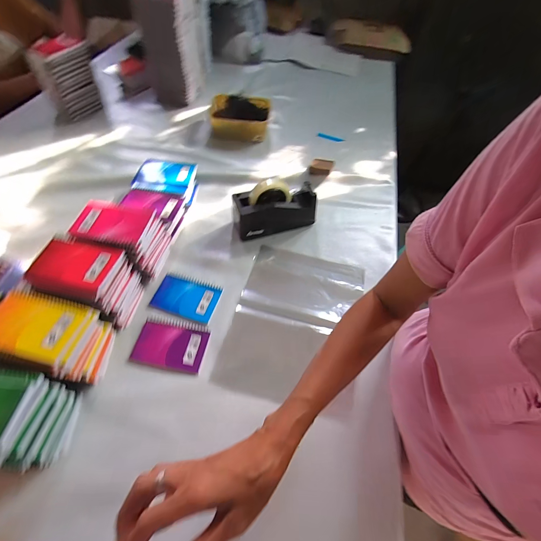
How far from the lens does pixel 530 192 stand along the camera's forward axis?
0.183 m

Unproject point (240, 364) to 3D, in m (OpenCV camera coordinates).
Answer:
(-0.055, 0.173, 0.500)

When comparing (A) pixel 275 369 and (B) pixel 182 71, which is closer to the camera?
(A) pixel 275 369

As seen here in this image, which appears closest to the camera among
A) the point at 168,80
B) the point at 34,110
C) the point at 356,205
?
the point at 356,205

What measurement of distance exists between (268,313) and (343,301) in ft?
0.545

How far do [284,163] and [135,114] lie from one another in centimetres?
60.4

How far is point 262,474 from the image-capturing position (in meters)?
0.227

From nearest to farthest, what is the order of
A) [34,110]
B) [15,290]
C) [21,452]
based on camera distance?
[21,452]
[15,290]
[34,110]

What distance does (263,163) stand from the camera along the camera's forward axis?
869mm

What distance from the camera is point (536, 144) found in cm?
17.3

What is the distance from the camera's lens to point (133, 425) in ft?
1.425

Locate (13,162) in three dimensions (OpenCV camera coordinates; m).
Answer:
(-0.802, -0.336, 0.842)

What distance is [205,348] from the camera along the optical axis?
50.9 centimetres

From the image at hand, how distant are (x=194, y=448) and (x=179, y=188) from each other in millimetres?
561

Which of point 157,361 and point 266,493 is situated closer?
point 266,493

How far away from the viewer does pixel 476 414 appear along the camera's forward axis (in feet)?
0.758

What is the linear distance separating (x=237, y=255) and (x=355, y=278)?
282mm

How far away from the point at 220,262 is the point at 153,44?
83.2 cm

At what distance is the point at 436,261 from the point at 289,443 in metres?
0.221

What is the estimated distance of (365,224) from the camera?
0.739 m

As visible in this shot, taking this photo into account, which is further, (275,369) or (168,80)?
(168,80)

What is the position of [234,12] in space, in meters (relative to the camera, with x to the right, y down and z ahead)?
(-0.161, -1.161, 1.213)

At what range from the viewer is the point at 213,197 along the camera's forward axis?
76.9cm
